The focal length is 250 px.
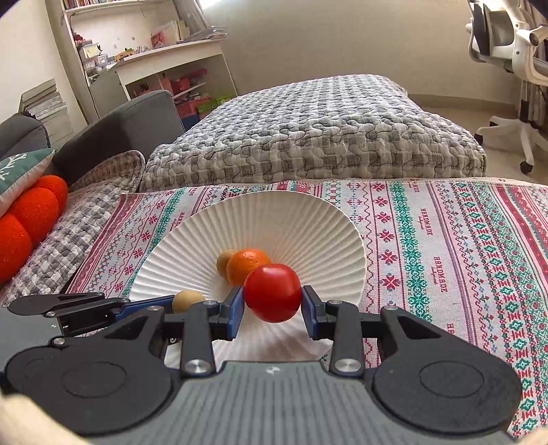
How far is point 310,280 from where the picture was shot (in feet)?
0.663

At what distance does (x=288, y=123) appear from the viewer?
370 mm

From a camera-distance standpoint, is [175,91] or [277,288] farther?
[175,91]

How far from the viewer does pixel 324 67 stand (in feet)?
4.767

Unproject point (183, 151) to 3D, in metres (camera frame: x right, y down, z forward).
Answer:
(-0.157, -0.145, 0.420)

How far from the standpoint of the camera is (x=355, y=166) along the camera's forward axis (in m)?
0.326

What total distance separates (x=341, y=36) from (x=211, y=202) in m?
1.648

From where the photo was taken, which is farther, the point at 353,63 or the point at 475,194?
the point at 353,63

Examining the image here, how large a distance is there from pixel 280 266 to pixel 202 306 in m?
0.059

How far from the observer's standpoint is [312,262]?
213 mm

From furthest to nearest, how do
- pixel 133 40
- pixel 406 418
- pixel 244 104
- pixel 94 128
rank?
1. pixel 133 40
2. pixel 244 104
3. pixel 94 128
4. pixel 406 418

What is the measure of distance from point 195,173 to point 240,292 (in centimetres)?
31.7

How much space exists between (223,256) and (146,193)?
0.268 m

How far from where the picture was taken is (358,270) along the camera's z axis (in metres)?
0.172

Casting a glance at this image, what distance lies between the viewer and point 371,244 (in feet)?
0.756

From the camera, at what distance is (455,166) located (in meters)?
0.281

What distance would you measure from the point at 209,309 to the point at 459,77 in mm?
2033

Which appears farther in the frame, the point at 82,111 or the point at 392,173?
the point at 82,111

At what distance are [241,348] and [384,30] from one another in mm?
1866

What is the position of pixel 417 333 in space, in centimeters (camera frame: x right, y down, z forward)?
(4.9, 3.4, 7.1)

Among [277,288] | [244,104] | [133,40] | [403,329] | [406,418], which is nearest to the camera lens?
[406,418]

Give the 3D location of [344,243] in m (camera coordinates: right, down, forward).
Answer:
(0.059, 0.009, 0.199)

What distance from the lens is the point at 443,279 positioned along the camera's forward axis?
0.599ft
